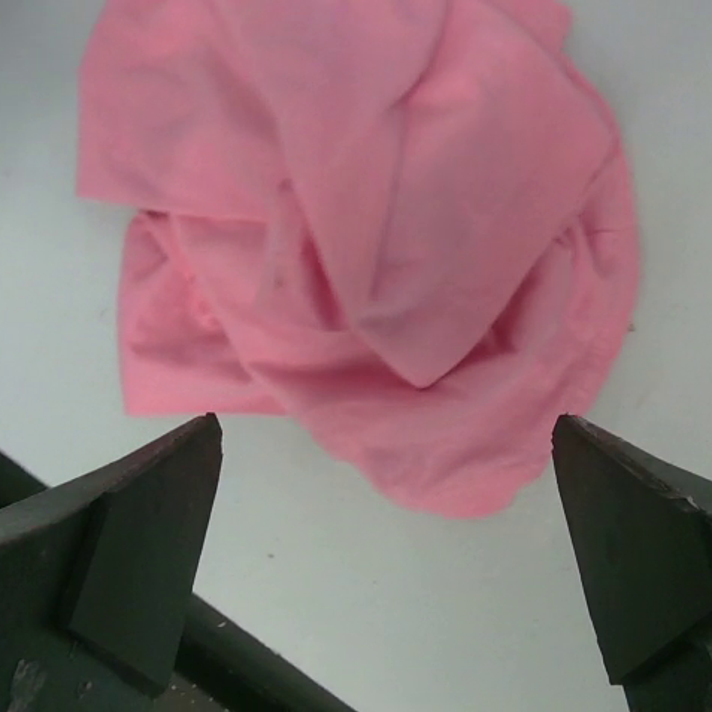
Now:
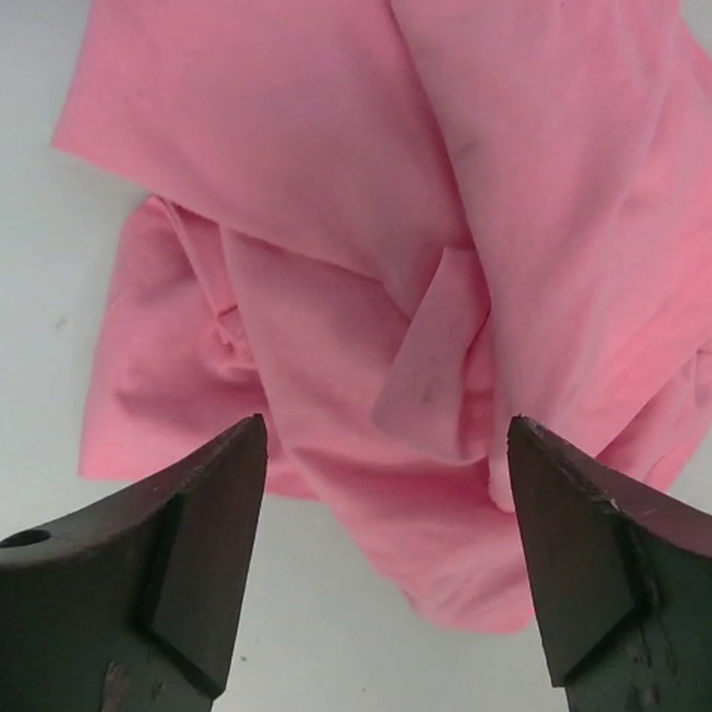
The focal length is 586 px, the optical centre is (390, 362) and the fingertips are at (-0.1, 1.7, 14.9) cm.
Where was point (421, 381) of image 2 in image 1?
[270, 271]
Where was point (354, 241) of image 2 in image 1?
[242, 199]
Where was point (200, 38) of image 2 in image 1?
[136, 100]
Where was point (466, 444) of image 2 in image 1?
[329, 317]
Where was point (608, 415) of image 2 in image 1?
[488, 293]
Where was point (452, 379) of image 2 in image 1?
[294, 266]
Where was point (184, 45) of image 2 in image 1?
[129, 108]
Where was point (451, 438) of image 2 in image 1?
[312, 312]
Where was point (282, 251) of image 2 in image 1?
[209, 221]
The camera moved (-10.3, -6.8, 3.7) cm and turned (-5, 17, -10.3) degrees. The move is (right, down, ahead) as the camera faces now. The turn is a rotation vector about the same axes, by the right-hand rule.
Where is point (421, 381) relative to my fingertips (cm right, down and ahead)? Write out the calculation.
In image 1: (270, 271)
Lens distortion: small
With the camera's turn undone = (270, 271) rotated by (5, -17, 10.3) degrees = (94, 164)
Parallax in x = 94 - 421 = -327 px
Pixels from centre = 94 - 390 = -296 px
Depth = (focal length * move right - pixels from centre * move ahead) / parallax = (586 * (-10.3) - (-296) * 3.7) / (-327) = (-6035.8 - (-1095.2)) / (-327) = -4940.6 / (-327) = 15.1 cm
Right of the camera = (x - centre x) * depth / focal length = (421 - 390) * 15.1 / 586 = 0.8 cm
Down from the camera = (y - centre y) * depth / focal length = (381 - 362) * 15.1 / 586 = 0.5 cm
From the fingertips = (right, down, depth) - fingertips = (0.8, 0.5, 15.1) - (-0.1, 1.7, 14.9) = (0.9, -1.2, 0.2) cm
Would closing now pinch that exact spot? maybe
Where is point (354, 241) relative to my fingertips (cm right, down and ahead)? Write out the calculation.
In image 1: (242, 199)
Lens distortion: small
With the camera's turn undone = (242, 199) rotated by (5, -17, 10.3) degrees = (72, 72)
Parallax in x = 72 - 354 = -282 px
Pixels from centre = 72 - 390 = -318 px
Depth = (focal length * move right - pixels from centre * move ahead) / parallax = (586 * (-10.3) - (-318) * 3.7) / (-282) = (-6035.8 - (-1176.6)) / (-282) = -4859.2 / (-282) = 17.2 cm
Right of the camera = (x - centre x) * depth / focal length = (354 - 390) * 17.2 / 586 = -1.1 cm
Down from the camera = (y - centre y) * depth / focal length = (241 - 362) * 17.2 / 586 = -3.6 cm
From the fingertips = (right, down, depth) - fingertips = (-1.1, -3.6, 17.2) - (-0.1, 1.7, 14.9) = (-1.0, -5.3, 2.3) cm
Would closing now pinch that exact spot? no
